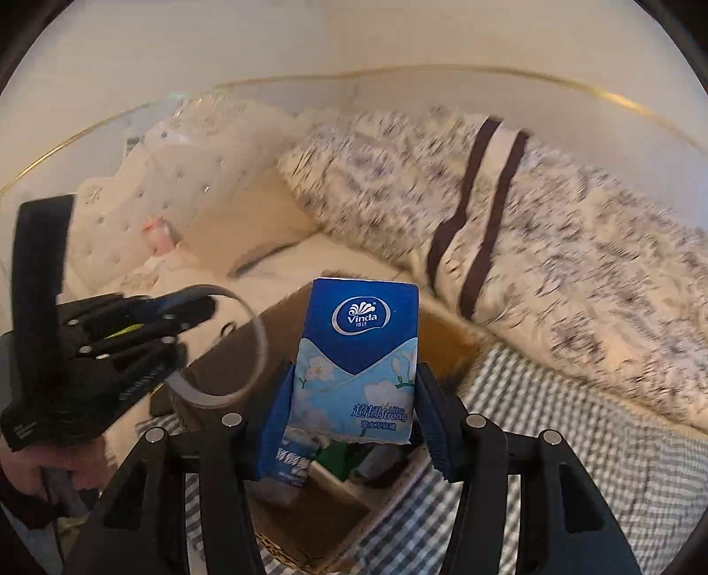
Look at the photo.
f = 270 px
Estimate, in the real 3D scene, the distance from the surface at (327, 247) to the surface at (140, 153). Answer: 31.4 in
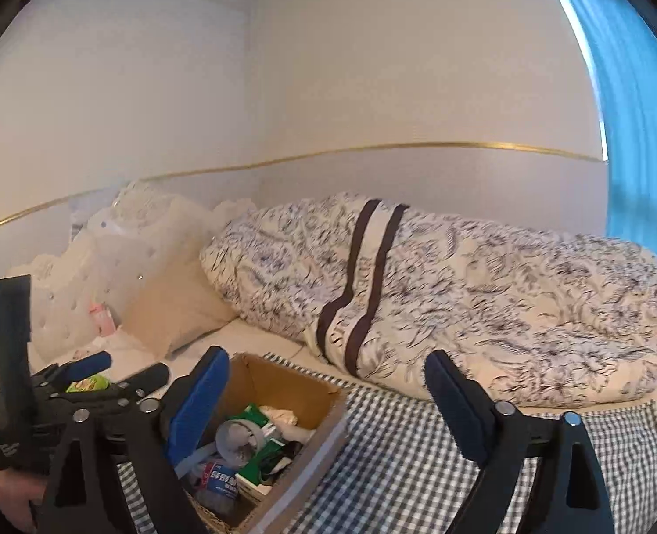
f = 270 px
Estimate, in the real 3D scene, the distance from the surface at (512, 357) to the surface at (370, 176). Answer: 41.1 in
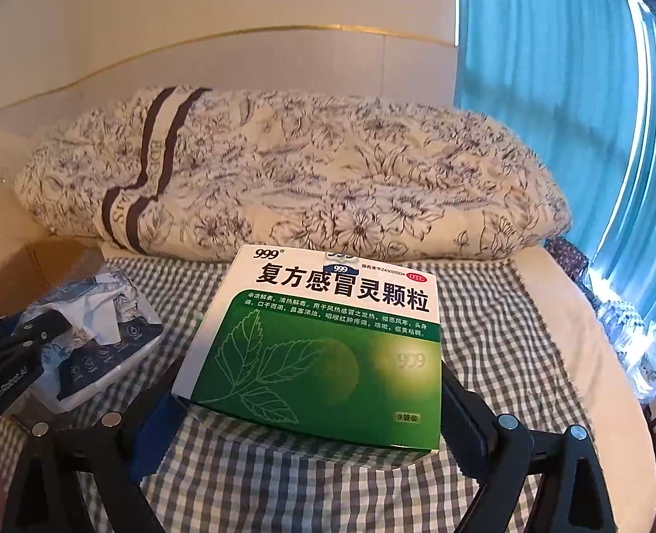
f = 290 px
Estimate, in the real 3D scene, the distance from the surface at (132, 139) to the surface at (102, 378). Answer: 31.8 in
